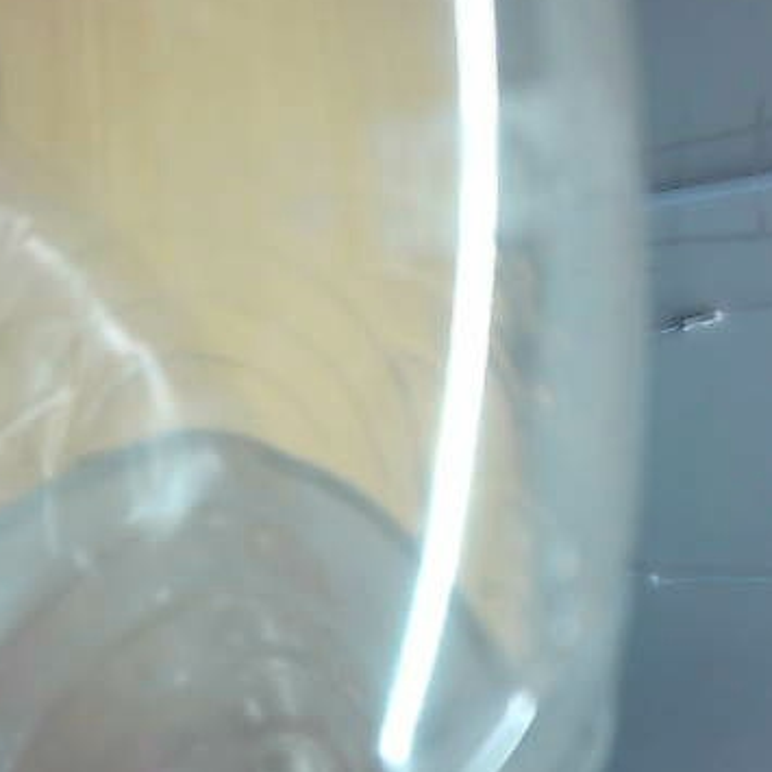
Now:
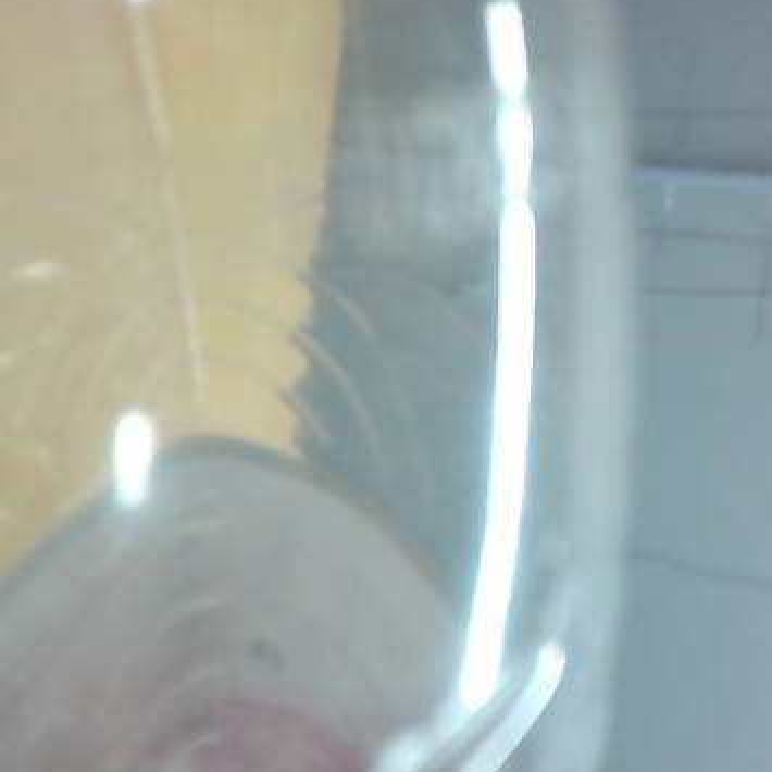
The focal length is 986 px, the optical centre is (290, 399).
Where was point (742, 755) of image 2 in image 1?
out of view
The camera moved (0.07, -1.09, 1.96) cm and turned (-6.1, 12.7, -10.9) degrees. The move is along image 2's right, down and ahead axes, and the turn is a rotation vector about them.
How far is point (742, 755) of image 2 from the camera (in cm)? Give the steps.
In image 1: out of view, so can't triangulate
Depth ≈ 157.7 cm
